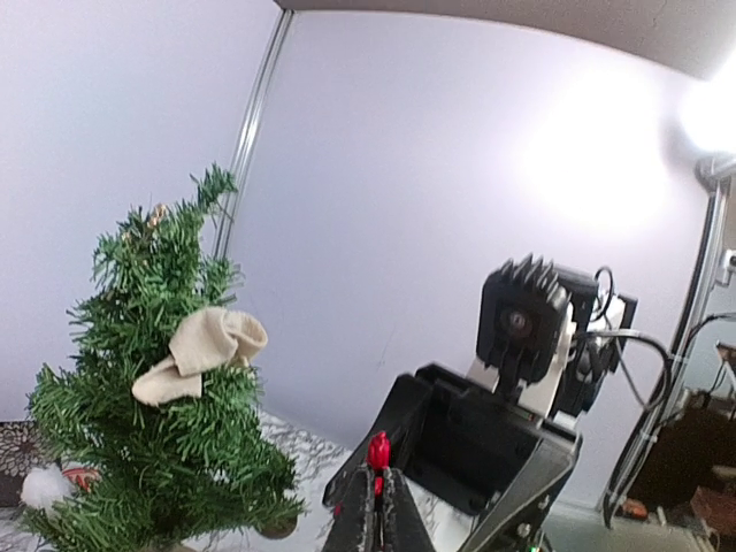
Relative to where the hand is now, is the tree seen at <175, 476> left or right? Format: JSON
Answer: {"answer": "left"}
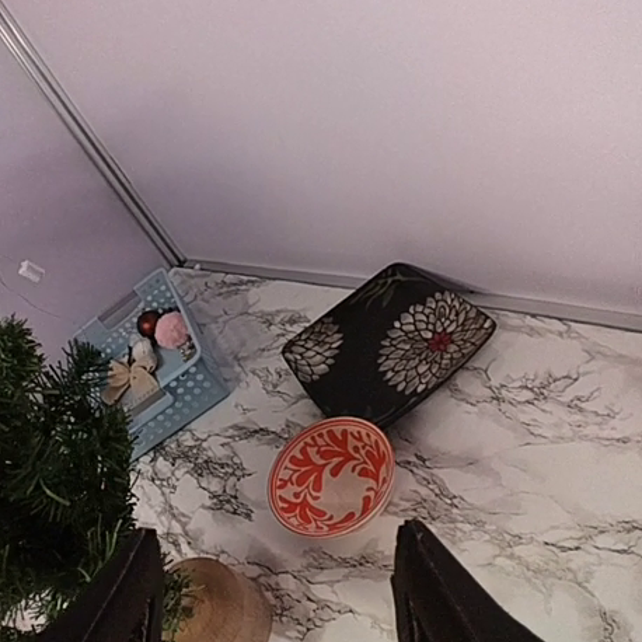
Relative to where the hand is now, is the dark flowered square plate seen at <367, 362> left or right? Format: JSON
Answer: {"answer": "right"}
